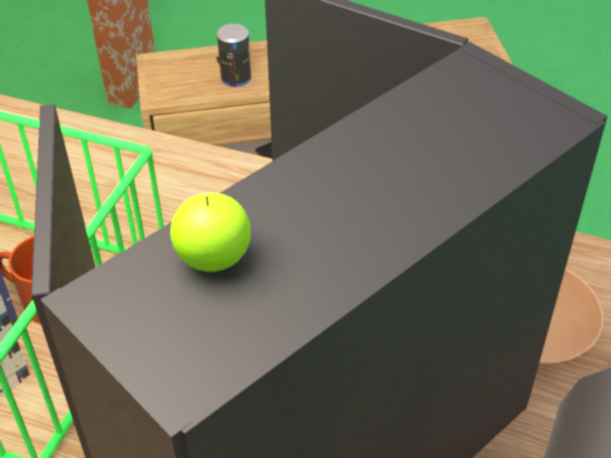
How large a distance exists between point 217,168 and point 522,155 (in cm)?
74.8

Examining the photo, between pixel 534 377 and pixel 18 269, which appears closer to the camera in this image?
pixel 534 377

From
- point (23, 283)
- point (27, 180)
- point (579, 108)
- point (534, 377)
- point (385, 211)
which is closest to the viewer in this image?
point (385, 211)

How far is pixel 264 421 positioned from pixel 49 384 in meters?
0.590

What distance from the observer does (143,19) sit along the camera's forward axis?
2.782m

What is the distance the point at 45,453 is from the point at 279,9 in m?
0.584

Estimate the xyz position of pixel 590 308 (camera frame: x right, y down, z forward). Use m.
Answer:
(0.376, 0.105, 1.242)

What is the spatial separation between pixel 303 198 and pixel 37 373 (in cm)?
43.9

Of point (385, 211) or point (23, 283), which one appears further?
point (23, 283)

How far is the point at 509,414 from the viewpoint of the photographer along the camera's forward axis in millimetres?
1129

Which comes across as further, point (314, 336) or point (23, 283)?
point (23, 283)

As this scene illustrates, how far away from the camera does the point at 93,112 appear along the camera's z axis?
111.84 inches

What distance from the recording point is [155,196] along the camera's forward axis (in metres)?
1.237

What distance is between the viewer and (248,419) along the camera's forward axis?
67.4cm

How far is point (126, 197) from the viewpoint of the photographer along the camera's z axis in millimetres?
1261

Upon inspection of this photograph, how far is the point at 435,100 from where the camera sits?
0.870m

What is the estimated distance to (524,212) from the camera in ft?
2.709

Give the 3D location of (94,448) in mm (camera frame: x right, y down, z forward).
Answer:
(-186, 194, 832)

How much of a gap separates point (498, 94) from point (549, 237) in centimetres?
14.5

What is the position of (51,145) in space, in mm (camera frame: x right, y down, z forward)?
(-224, -74, 830)

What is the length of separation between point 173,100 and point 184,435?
1.438 meters

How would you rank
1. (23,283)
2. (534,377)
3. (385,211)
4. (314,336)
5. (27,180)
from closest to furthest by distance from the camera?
1. (314,336)
2. (385,211)
3. (534,377)
4. (23,283)
5. (27,180)

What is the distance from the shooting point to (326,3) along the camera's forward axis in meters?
0.992
